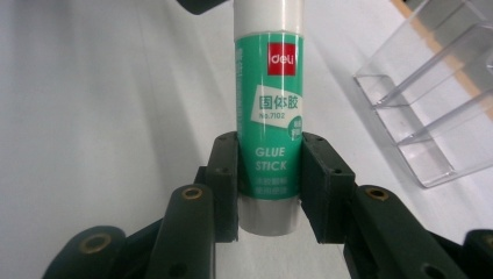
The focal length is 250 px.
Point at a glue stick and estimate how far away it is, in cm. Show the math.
Location: (268, 20)
Endpoints: (237, 117), (301, 117)
Apparent size = 301 − 237 = 64 px
Physical size ≈ 2.3 cm
Depth = focal length × physical size / apparent size = 250 × 2.3 / 64 = 9.0 cm
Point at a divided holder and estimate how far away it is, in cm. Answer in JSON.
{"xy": [424, 78], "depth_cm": 20.0}
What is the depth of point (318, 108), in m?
0.221
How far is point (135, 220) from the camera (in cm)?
13.2
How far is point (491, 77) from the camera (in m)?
0.163
